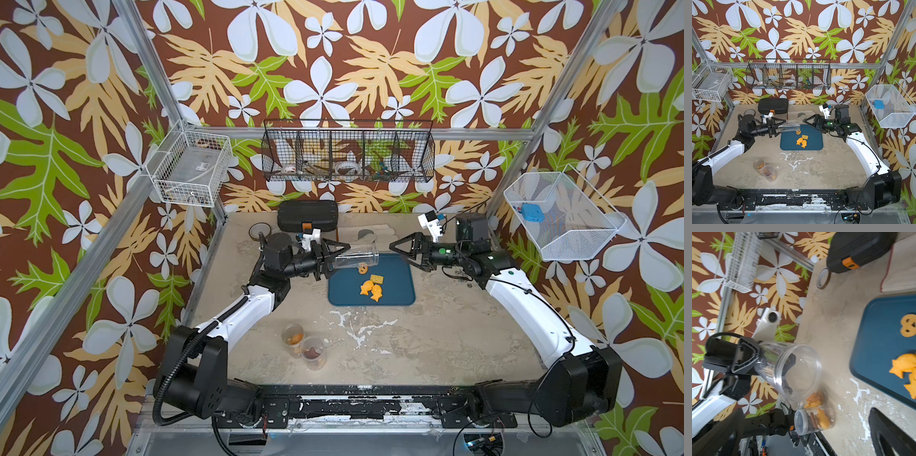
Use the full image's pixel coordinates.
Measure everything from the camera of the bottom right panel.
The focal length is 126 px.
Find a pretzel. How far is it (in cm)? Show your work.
Location: (911, 324)
Edge pixels: (911, 336), (911, 314)
Size in pixels = 336 − 314 = 22 px
True size ≈ 4.8 cm
Distance from the camera = focal length × true size / size in pixels = 126 × 4.8 / 22 = 27.5 cm
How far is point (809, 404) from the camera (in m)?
0.443
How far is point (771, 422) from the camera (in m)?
0.523
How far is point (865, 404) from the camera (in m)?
0.345
